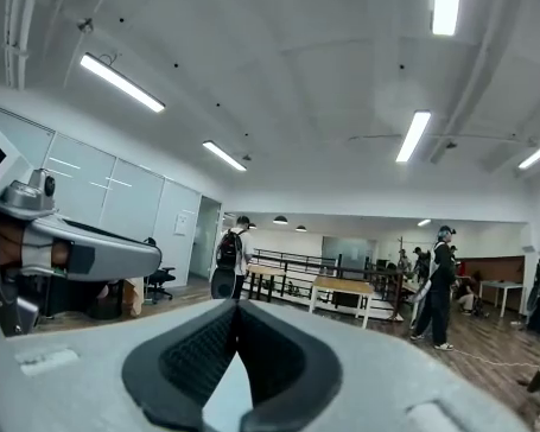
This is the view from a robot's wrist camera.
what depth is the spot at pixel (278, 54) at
Maybe 77.6 in.
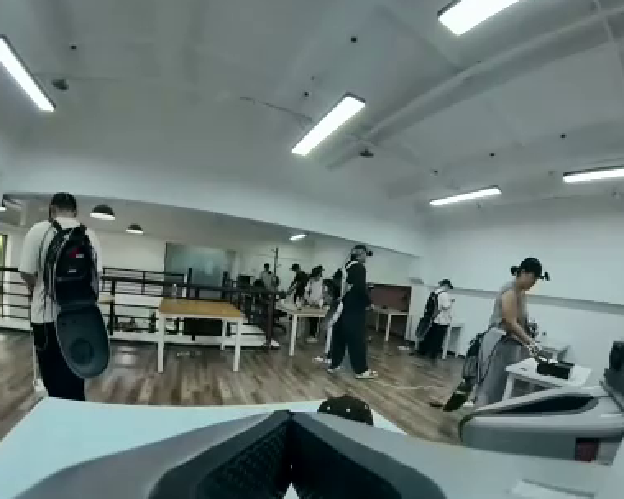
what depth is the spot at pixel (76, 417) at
Maybe 16.7 in.
